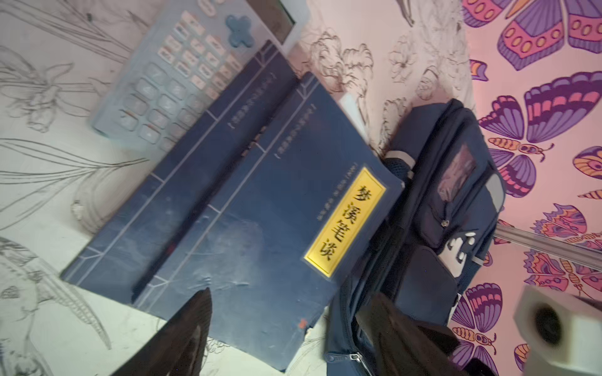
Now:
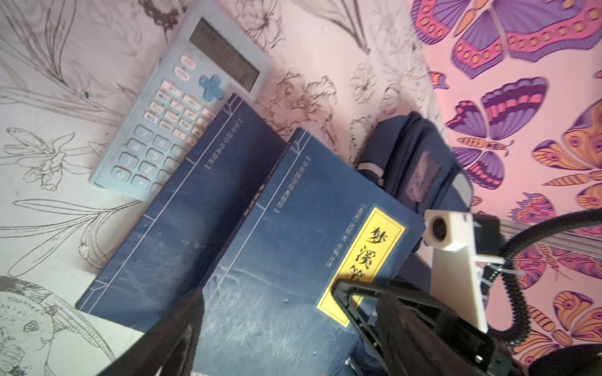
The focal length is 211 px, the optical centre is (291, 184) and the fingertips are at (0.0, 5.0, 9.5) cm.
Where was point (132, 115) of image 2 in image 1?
[143, 49]
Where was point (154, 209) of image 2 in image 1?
[164, 169]
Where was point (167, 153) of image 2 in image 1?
[182, 103]
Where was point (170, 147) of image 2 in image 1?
[186, 97]
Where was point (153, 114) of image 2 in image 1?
[168, 51]
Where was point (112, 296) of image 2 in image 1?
[107, 268]
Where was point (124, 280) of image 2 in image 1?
[122, 250]
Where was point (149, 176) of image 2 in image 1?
[159, 128]
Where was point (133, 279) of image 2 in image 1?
[133, 250]
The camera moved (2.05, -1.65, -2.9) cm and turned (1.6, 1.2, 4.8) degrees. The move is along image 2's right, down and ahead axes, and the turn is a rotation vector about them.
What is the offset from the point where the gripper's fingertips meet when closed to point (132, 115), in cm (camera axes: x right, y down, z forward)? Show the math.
Match in image 1: (143, 49)
Lens distortion: small
Without the rotation = (143, 49) rotated by (-1.6, -1.2, -4.8) degrees = (128, 68)
Parallax in y = 68 − 115 = -47 px
Pixels from centre = 68 − 184 = -116 px
Depth = (focal length × move down − pixels from centre × move ahead) / parallax = (211 × (-1.65) − (-116) × (-2.9)) / (-47) = (-348.15 − 336.4) / (-47) = -684.55 / (-47) = 14.6 cm
Right of the camera ≈ -11.0 cm
Down from the camera ≈ -4.4 cm
Offset = (right, down, depth) − fingertips = (-11.0, -4.4, 14.6) − (0.0, 5.0, 9.5) = (-11.0, -9.4, 5.1) cm
Between the fingers? no
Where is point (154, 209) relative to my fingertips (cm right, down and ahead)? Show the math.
Match in image 1: (164, 169)
Lens distortion: small, but non-square pixels can throw off triangulation
Depth ≈ 15.7 cm
Right of the camera = (x − centre x) × depth / focal length = (154 − 291) × 15.7 / 211 = -10.2 cm
Down from the camera = (y − centre y) × depth / focal length = (209 − 184) × 15.7 / 211 = 1.9 cm
Offset = (right, down, depth) − fingertips = (-10.2, 1.9, 15.7) − (0.0, 5.0, 9.5) = (-10.2, -3.1, 6.2) cm
Between the fingers? no
